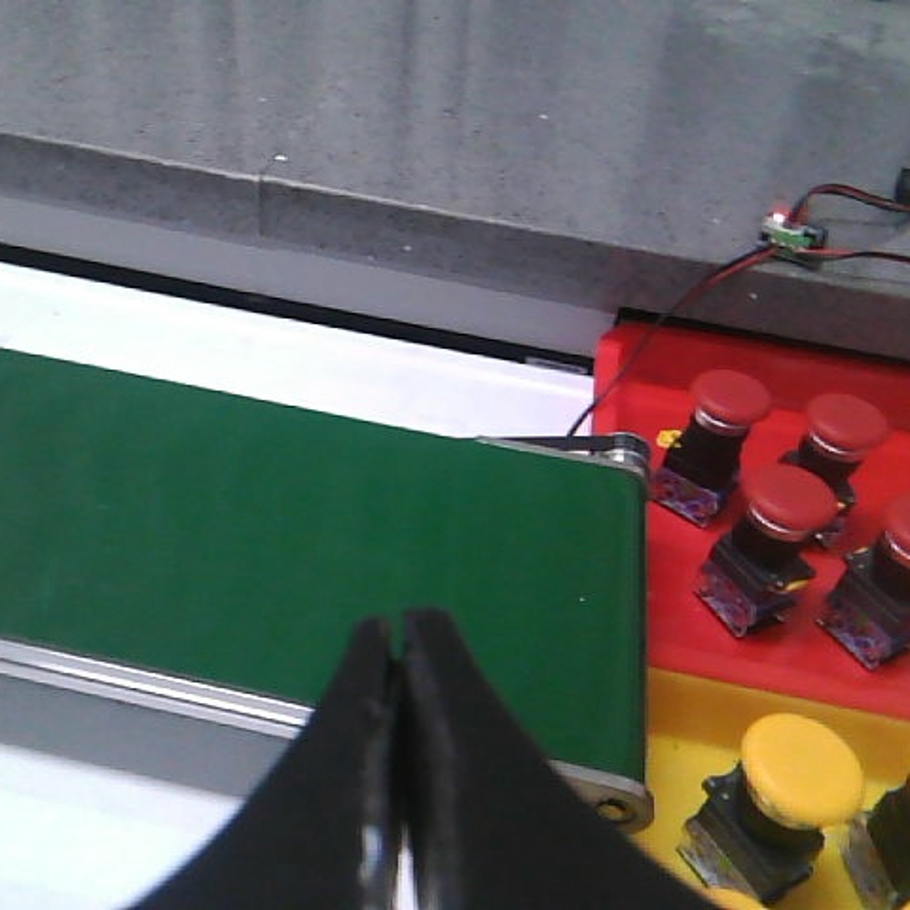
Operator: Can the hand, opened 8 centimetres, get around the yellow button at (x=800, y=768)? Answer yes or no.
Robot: yes
